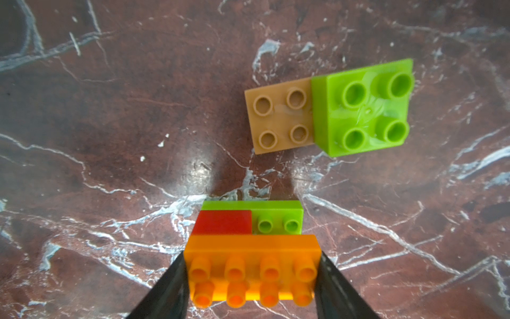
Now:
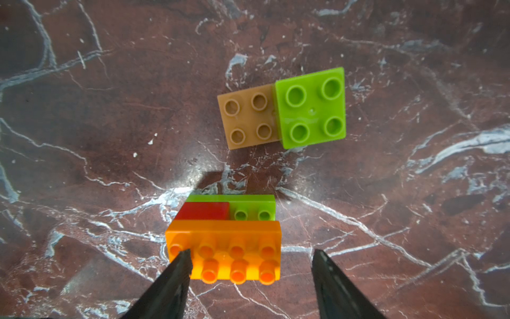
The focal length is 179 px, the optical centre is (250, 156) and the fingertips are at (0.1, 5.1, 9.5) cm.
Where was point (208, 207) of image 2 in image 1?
[228, 217]
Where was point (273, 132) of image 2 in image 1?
[310, 134]
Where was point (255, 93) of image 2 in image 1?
[292, 88]
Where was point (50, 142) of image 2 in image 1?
[40, 143]
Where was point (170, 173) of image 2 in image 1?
[183, 179]
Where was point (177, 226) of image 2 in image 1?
[196, 243]
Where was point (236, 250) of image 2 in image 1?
[270, 272]
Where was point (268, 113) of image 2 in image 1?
[305, 112]
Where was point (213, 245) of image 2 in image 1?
[243, 268]
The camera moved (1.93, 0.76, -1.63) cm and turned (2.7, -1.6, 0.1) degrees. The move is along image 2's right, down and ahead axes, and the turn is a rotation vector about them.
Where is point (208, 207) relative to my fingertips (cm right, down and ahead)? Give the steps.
Match in image 1: (228, 217)
Lens distortion: small
With the camera's turn undone = (228, 217) rotated by (-2.7, 1.6, -0.1) degrees = (233, 226)
Shift in x = 233 - 208 = 25 px
Pixels from centre = 233 - 250 = -17 px
Depth = (focal length * move right - pixels from centre * move ahead) / shift = (179 * 1.93 - (-17) * (-1.63)) / 25 = (345.47 - 27.71) / 25 = 317.76 / 25 = 12.7 cm
Right of the camera ≈ -3.0 cm
Down from the camera ≈ 3.3 cm
From the fingertips = (right, down, depth) - fingertips = (-3.0, 3.3, 12.7) - (0.1, 5.1, 9.5) = (-3.1, -1.8, 3.2) cm
Is that point where the fingertips would close? no
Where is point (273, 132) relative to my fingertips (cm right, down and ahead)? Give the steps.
Match in image 1: (310, 134)
Lens distortion: small
With the camera's turn undone = (310, 134) rotated by (-2.7, 1.6, -0.1) degrees = (315, 142)
Shift in x = 315 - 273 = 42 px
Pixels from centre = 315 - 250 = 65 px
Depth = (focal length * move right - pixels from centre * move ahead) / shift = (179 * 1.93 - 65 * (-1.63)) / 42 = (345.47 - (-105.95)) / 42 = 451.42 / 42 = 10.7 cm
Right of the camera = (x - centre x) * depth / focal length = (273 - 250) * 10.7 / 179 = 1.4 cm
Down from the camera = (y - centre y) * depth / focal length = (132 - 156) * 10.7 / 179 = -1.4 cm
From the fingertips = (right, down, depth) - fingertips = (1.4, -1.4, 10.7) - (0.1, 5.1, 9.5) = (1.3, -6.5, 1.2) cm
Is that point where the fingertips would close? no
